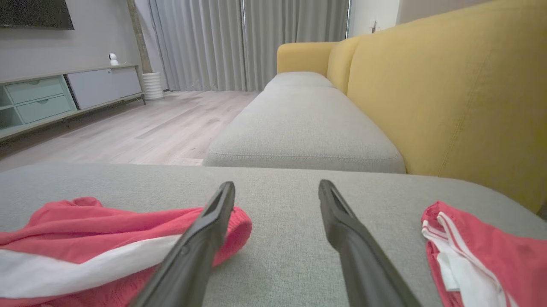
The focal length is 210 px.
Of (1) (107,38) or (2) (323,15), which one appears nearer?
(1) (107,38)

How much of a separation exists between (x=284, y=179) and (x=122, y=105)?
322.0 cm

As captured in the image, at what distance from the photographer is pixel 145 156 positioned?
4.412ft

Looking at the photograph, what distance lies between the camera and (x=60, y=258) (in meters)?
0.161

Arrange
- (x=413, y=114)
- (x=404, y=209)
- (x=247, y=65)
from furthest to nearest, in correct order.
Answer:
1. (x=247, y=65)
2. (x=413, y=114)
3. (x=404, y=209)

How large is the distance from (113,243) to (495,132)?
624 mm

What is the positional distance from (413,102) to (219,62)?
11.239 feet

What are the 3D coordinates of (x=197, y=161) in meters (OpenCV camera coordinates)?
(-0.454, -0.053, 1.248)

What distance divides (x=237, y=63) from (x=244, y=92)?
0.494 m

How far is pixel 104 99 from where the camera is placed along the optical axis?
2.097 meters

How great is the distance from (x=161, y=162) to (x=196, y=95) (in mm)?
2279

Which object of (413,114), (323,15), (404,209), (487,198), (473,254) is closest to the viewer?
(473,254)

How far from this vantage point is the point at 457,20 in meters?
0.433

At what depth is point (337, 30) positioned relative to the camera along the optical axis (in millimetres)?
2998

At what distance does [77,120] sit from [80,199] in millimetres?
2682

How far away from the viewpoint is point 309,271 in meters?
0.199

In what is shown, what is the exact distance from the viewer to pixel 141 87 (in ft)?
8.592

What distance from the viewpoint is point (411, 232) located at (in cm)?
24.3

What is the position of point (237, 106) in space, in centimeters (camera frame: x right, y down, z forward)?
(-43.5, -77.3, 251.7)

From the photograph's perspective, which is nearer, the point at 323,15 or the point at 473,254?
the point at 473,254

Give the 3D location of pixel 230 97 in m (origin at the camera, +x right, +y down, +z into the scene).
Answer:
(-0.633, -1.058, 3.021)

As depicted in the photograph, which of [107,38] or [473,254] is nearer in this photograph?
[473,254]

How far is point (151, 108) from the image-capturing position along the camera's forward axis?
2.518m
